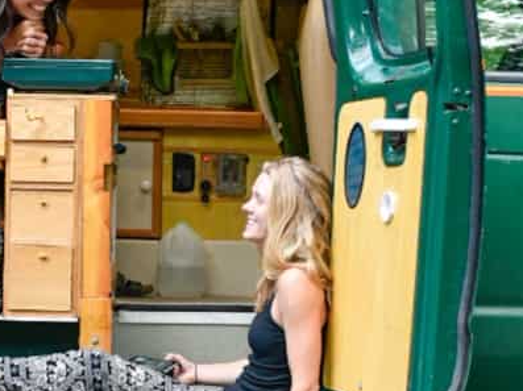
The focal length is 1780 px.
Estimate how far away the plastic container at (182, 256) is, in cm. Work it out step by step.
Endpoints: (181, 222), (181, 299)
Real size ≈ 29.7 cm
Apparent size = 299 - 222 = 77 px
Depth = focal length * real size / apparent size = 1780 * 29.7 / 77 = 686.6 cm
